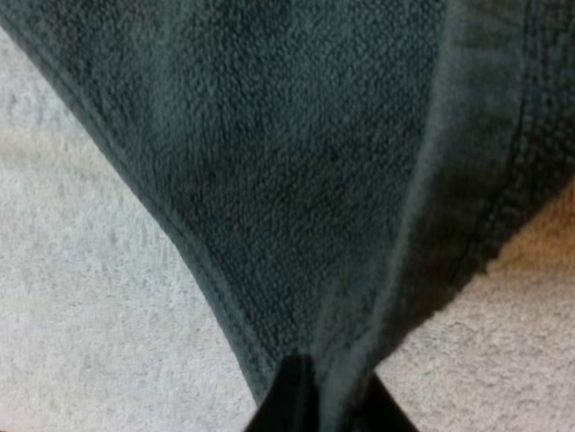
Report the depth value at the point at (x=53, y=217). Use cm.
19.0cm or so.
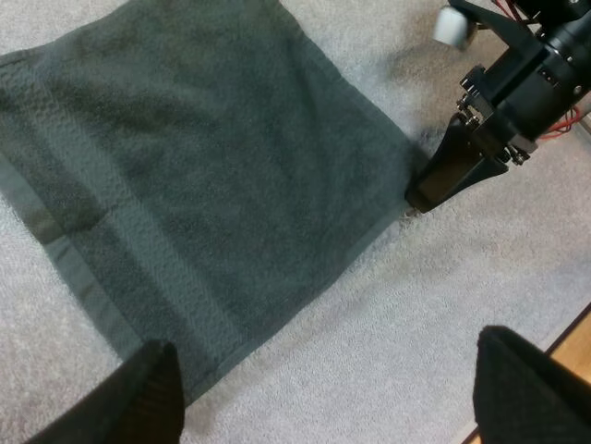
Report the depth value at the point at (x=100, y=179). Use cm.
41.5cm or so.
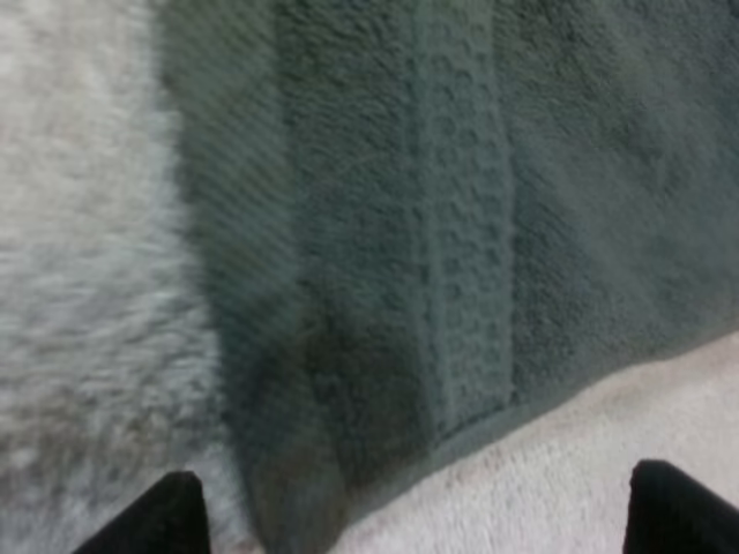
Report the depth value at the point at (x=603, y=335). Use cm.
21.4cm or so.
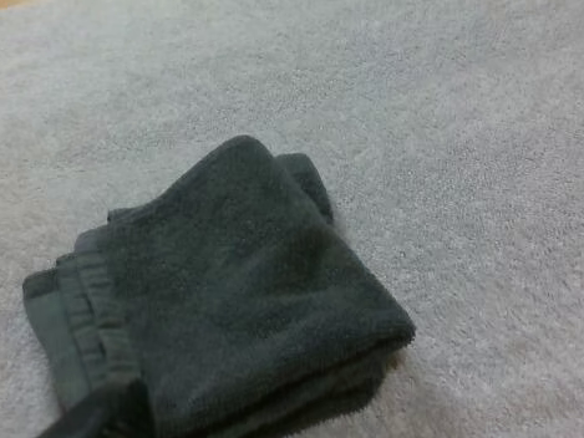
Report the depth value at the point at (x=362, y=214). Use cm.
42.9cm or so.
